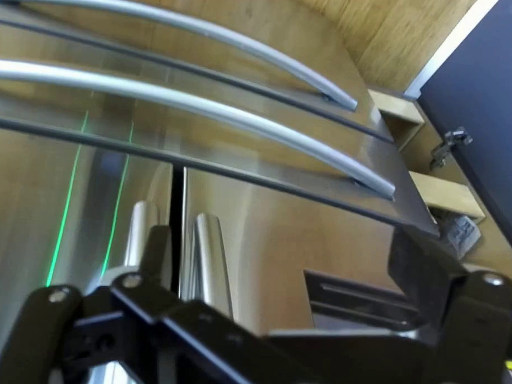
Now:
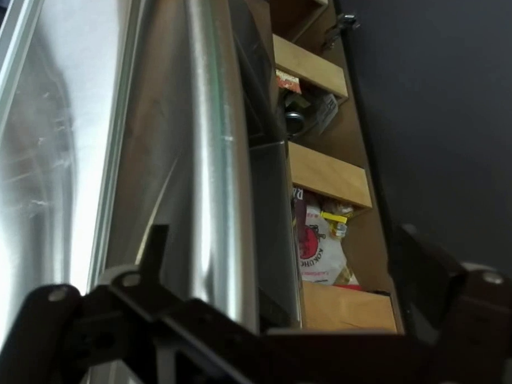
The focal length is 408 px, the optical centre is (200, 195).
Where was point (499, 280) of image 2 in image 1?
on the gripper
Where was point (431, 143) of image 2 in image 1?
out of view
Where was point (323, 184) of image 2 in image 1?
hidden
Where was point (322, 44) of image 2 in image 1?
[430, 161]
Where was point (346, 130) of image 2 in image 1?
[496, 253]
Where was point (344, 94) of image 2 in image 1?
[480, 214]
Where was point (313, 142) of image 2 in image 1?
hidden
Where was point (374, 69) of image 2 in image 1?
[510, 184]
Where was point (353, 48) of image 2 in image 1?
[472, 163]
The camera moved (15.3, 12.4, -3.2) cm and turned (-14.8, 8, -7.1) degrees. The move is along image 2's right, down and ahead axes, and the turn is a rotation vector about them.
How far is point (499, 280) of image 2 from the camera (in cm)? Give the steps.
In image 1: it moves with the camera, so can't triangulate
Depth by eye ≈ 11.5 cm
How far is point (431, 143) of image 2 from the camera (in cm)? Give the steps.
In image 1: out of view, so can't triangulate
Depth by eye ≈ 85.4 cm
